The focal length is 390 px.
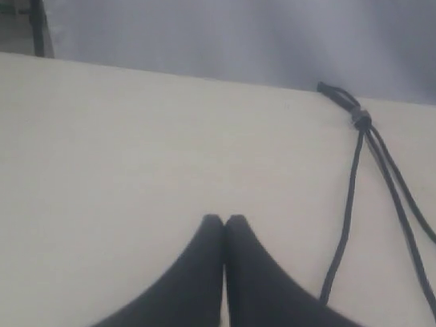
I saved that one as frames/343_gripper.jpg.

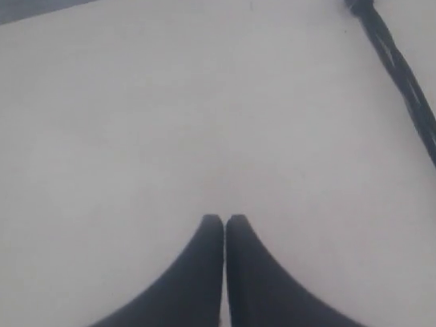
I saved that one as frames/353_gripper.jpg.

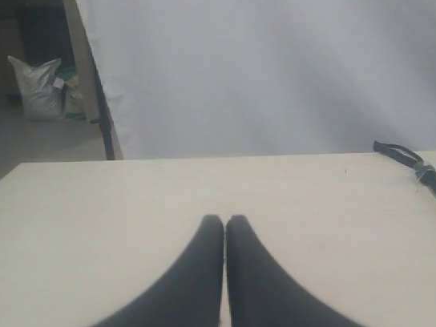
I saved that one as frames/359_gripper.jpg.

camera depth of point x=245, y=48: 903 mm
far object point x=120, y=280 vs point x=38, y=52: point x=38, y=52
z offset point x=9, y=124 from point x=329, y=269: 2494 mm
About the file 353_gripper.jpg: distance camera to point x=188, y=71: 426 mm
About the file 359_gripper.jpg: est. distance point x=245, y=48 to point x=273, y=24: 82 mm
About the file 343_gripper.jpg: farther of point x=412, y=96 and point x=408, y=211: point x=412, y=96
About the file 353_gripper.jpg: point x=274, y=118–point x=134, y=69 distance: 169 mm
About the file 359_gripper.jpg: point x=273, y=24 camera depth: 881 mm
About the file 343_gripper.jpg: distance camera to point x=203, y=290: 75 mm
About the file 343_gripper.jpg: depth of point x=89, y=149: 465 mm
